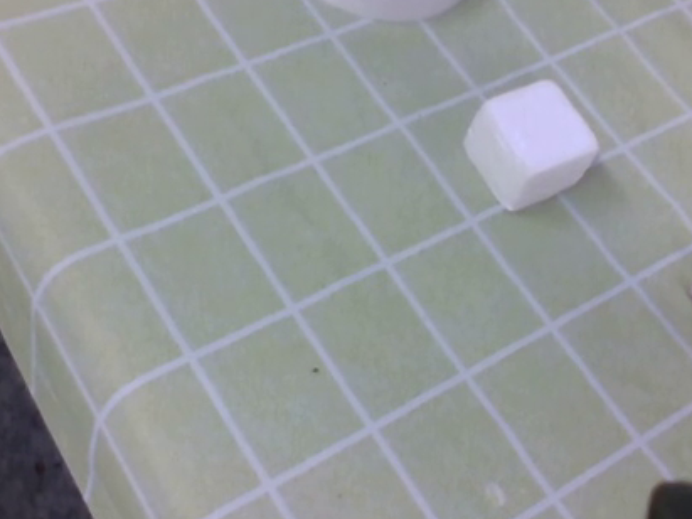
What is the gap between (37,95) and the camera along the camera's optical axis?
36.4cm

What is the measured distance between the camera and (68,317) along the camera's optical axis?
33.0 cm

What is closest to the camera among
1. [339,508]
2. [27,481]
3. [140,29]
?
[339,508]

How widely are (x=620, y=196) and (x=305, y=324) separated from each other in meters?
0.146

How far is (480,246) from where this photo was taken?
1.247ft

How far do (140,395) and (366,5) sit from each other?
193 millimetres

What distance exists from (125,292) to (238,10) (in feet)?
0.445

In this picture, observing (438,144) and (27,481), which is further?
(27,481)

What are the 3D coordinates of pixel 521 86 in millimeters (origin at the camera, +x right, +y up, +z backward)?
(72, 72, -427)

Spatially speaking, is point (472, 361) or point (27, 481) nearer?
point (472, 361)

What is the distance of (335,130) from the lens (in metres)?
0.390

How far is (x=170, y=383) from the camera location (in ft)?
1.058

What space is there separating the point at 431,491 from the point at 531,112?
145 millimetres

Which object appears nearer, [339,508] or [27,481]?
[339,508]

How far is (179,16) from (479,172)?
132 millimetres

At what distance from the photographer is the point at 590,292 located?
1.256 ft

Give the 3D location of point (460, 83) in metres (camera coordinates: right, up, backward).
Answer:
(0.047, 0.072, -0.419)

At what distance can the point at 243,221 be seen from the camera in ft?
1.179

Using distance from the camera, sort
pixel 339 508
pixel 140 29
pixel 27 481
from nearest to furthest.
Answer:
pixel 339 508 → pixel 140 29 → pixel 27 481

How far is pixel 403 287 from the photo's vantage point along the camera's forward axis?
1.190ft

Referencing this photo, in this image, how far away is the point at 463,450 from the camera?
33.7 centimetres

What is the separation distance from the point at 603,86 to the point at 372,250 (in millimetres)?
140

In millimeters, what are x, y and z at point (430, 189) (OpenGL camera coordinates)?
(32, 27, -388)
